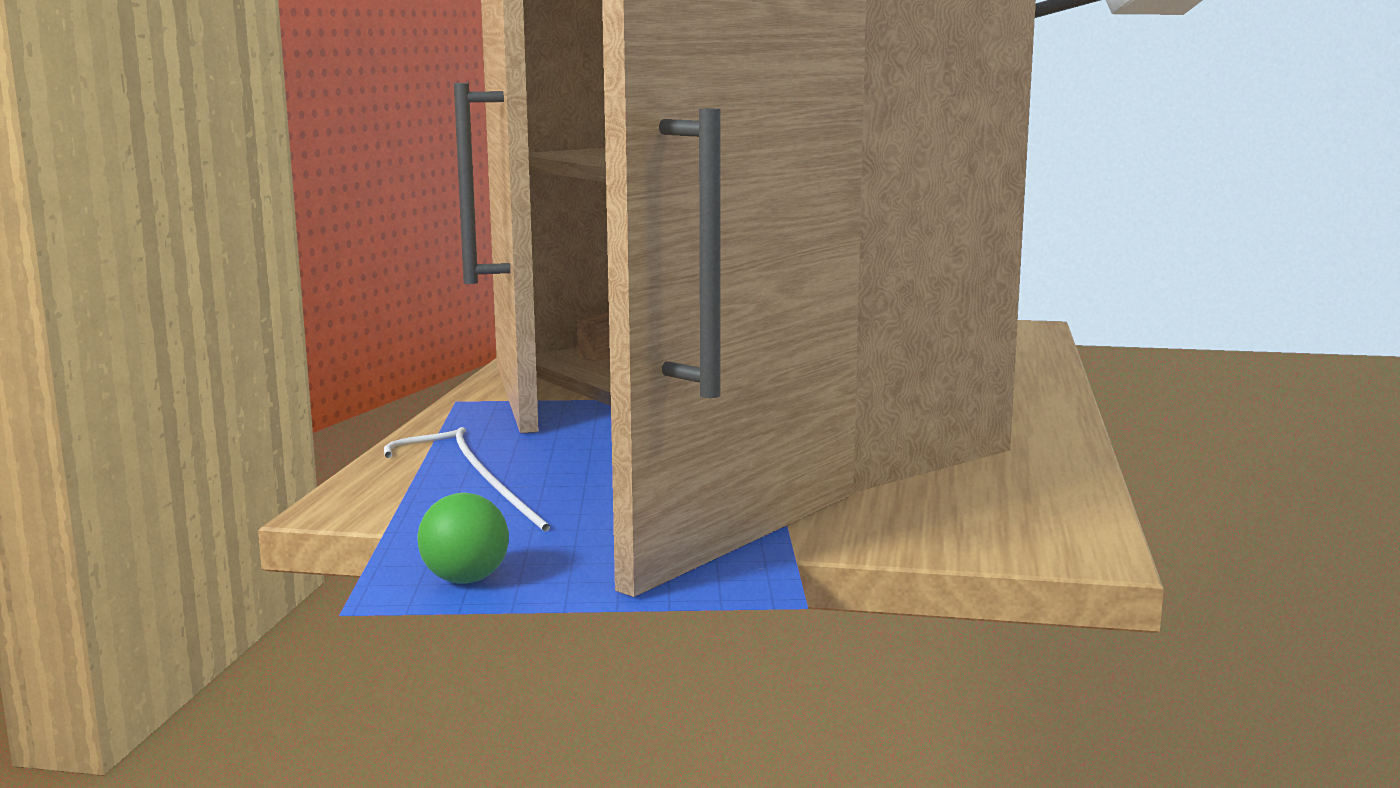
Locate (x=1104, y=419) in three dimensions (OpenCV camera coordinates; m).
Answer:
(1.279, 0.081, 4.365)

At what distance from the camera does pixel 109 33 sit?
2.233m

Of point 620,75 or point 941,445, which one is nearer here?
point 620,75

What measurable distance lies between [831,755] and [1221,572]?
125.8cm

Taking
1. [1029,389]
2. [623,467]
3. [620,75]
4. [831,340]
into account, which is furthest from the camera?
[1029,389]

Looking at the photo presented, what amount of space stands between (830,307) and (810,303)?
2.3 cm

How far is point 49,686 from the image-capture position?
227.8 centimetres

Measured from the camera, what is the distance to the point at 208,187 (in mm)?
2550

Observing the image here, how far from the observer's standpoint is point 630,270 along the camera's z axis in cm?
70.2

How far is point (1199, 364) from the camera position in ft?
16.610

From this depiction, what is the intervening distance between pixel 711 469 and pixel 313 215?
142.27 inches

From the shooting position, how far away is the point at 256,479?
277.6 cm

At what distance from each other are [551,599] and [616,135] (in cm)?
25.2

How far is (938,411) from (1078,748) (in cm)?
162.6

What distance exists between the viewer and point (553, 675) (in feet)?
8.728

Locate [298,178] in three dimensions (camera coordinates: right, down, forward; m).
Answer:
(-1.186, -0.636, 4.075)

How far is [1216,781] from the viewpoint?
2.279 m

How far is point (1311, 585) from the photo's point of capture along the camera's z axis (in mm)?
3071

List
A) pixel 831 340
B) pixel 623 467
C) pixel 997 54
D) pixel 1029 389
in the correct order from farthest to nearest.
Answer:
pixel 1029 389, pixel 997 54, pixel 831 340, pixel 623 467

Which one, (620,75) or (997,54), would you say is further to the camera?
(997,54)

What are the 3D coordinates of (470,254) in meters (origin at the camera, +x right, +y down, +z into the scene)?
(-0.171, -0.104, 1.030)

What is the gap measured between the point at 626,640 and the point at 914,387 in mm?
1965
